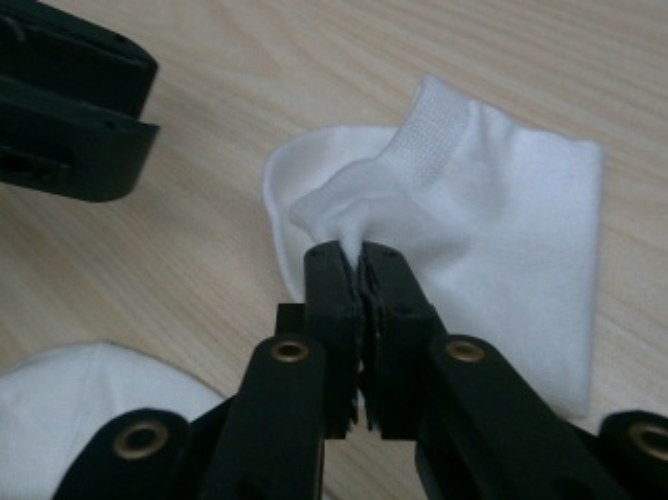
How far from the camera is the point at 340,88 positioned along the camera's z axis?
17.3 centimetres

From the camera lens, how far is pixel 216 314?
139 millimetres

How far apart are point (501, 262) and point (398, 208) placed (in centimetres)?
2.8

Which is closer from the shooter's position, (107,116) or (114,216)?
(107,116)

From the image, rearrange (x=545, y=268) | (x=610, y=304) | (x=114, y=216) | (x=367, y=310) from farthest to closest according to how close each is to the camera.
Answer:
(x=114, y=216)
(x=610, y=304)
(x=545, y=268)
(x=367, y=310)

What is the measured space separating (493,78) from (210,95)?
107mm

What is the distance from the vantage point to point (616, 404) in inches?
4.70

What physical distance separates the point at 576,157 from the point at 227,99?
0.12 m

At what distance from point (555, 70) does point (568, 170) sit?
0.07m

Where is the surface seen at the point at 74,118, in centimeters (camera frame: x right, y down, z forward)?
(-5.6, -2.8, 9.4)

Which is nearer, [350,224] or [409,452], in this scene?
[350,224]

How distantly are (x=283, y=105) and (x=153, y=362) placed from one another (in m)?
0.10

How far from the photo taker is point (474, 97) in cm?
16.7

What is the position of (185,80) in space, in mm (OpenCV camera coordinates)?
(-60, -69, 181)

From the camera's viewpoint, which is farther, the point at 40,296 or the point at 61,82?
the point at 40,296

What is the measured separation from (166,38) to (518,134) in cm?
15.1

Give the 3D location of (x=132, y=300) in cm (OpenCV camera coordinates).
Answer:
(-6.4, 1.6, 14.2)

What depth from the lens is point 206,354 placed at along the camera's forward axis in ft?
0.44

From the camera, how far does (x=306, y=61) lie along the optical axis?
0.590ft

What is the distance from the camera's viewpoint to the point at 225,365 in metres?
0.13

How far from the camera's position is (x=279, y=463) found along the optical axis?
0.05 metres

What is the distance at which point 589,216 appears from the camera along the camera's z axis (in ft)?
0.37

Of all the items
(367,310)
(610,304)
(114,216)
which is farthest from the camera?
(114,216)
